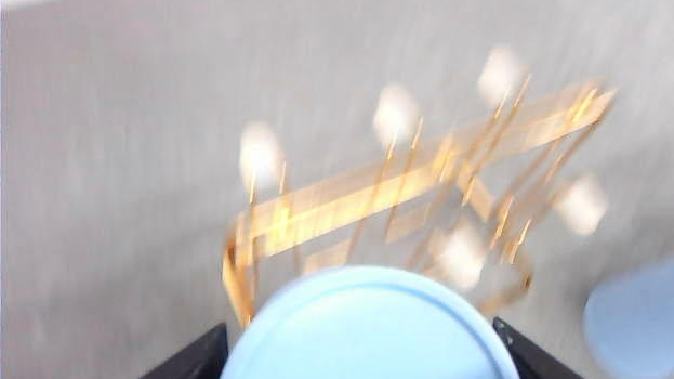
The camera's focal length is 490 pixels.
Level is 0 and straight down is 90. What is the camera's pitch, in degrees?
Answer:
59°.
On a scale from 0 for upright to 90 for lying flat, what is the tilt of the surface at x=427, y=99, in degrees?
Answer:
90°.
